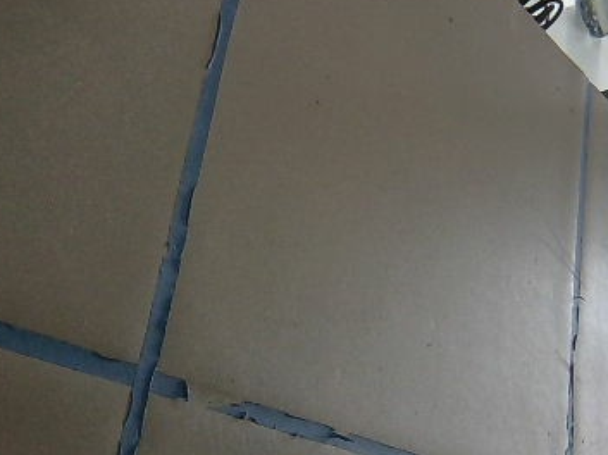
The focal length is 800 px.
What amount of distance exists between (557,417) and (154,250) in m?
0.381

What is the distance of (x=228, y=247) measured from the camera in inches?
15.97

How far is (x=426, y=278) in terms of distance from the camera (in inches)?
20.44

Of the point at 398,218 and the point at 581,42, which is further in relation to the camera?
the point at 581,42

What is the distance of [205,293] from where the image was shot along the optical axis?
0.391 m

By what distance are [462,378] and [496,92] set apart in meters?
0.232

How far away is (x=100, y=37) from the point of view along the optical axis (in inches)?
14.79

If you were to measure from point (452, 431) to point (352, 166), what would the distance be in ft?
0.605

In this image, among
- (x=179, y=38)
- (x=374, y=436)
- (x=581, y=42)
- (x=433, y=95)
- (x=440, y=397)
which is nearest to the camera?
(x=179, y=38)

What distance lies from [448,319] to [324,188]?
5.34 inches

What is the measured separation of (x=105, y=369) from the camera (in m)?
0.347

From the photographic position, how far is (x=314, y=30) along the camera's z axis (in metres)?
0.481

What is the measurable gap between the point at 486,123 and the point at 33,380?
0.399 meters

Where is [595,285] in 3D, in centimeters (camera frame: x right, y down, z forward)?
(25.8, 5.1, 69.3)

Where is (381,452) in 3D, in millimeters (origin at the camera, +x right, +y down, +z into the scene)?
(45, 131, 460)

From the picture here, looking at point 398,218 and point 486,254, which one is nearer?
point 398,218

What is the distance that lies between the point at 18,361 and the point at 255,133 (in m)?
0.175

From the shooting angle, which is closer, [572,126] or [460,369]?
[460,369]

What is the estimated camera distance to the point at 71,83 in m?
0.361

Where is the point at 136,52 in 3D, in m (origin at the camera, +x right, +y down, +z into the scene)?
(-0.078, -0.082, 0.388)

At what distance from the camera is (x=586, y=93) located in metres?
0.746

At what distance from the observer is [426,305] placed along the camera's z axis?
1.687ft

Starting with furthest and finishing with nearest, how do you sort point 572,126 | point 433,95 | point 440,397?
point 572,126 > point 433,95 > point 440,397
